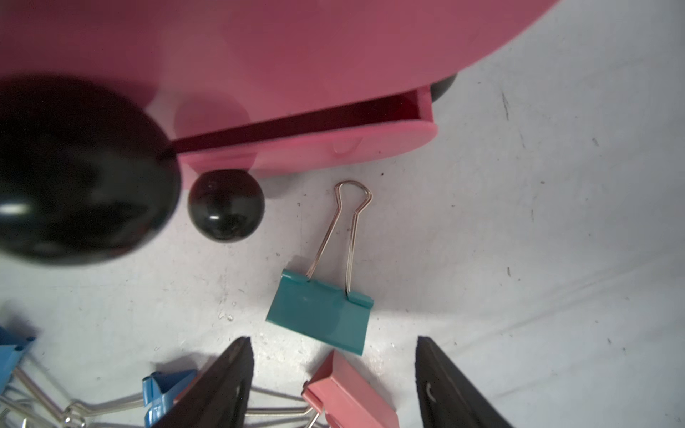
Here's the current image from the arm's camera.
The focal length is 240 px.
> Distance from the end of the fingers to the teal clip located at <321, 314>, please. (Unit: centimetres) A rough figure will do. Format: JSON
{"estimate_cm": 3}
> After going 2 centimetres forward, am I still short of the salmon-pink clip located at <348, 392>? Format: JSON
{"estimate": false}
